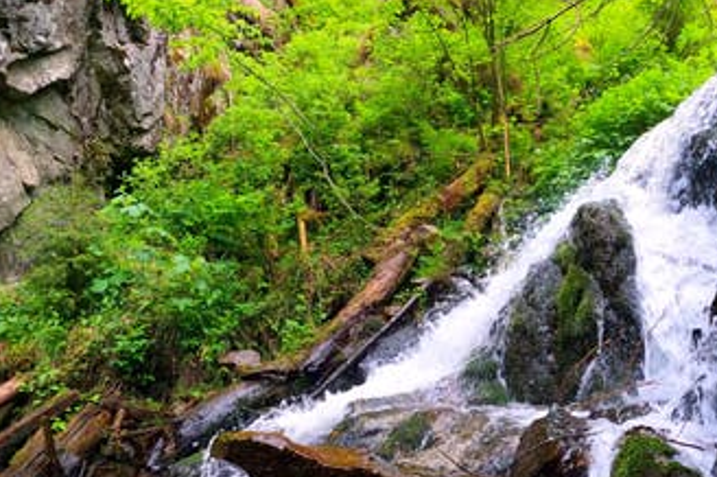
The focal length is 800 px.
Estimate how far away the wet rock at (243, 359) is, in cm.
714.1
